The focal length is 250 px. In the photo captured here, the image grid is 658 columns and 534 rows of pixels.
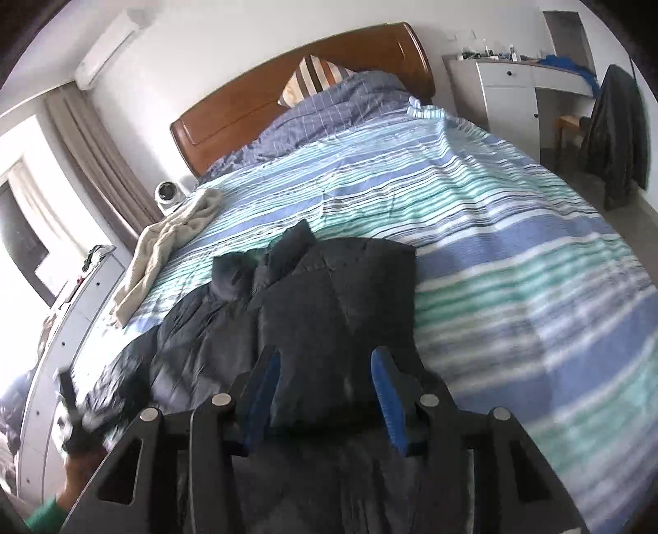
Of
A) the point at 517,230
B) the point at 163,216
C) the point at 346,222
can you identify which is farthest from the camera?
the point at 163,216

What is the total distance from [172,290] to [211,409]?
600mm

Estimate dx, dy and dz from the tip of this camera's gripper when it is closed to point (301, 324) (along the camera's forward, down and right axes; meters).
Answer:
(0.157, 0.010, -0.031)

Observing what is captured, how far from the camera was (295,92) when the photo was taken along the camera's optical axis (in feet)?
3.675

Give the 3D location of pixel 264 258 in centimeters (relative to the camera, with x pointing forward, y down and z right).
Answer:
(41.8, -4.3, -10.7)

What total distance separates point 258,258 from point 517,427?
0.445 m

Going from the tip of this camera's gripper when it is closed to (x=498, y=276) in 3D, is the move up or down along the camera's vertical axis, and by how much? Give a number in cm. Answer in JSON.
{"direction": "up", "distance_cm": 4.6}

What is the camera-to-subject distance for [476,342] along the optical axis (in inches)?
8.77

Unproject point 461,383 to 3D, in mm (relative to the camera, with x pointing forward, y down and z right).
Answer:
(204, 95, 128)

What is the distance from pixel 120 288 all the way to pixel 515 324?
0.954m

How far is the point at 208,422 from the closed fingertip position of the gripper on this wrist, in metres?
0.080

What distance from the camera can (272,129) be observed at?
4.026 feet

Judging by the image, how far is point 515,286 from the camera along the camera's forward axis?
0.237 m

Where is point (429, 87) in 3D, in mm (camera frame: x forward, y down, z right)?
(1079, -1188, 617)

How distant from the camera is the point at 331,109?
1.031 metres

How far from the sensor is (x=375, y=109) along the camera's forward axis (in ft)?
3.181

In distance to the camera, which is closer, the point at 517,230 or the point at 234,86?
the point at 517,230

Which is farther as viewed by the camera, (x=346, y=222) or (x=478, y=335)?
(x=346, y=222)

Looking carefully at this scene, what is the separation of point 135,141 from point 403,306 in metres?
2.333

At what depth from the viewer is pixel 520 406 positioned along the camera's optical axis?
161mm

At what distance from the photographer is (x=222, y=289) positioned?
41.4 centimetres

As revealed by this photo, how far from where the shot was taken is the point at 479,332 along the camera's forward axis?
228mm

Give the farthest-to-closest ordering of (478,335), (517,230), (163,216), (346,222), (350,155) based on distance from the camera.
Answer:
(163,216)
(350,155)
(346,222)
(517,230)
(478,335)

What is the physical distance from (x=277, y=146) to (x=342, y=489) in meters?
1.370

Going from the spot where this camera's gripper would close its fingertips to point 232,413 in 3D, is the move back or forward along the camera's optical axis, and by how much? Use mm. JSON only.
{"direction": "back", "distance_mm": 64}

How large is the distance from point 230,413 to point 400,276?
0.255 metres

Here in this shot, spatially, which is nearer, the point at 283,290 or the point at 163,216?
the point at 283,290
